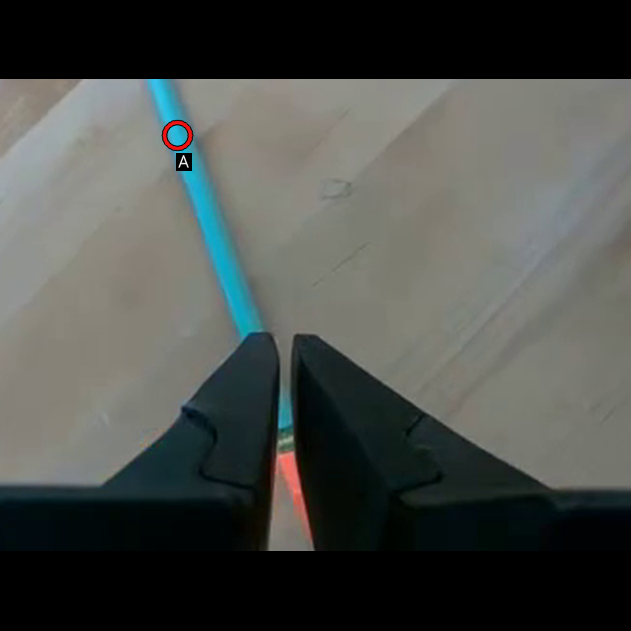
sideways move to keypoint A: 2.9 centimeters left
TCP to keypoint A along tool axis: 9.4 centimeters
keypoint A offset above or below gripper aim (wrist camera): 2.5 centimeters up
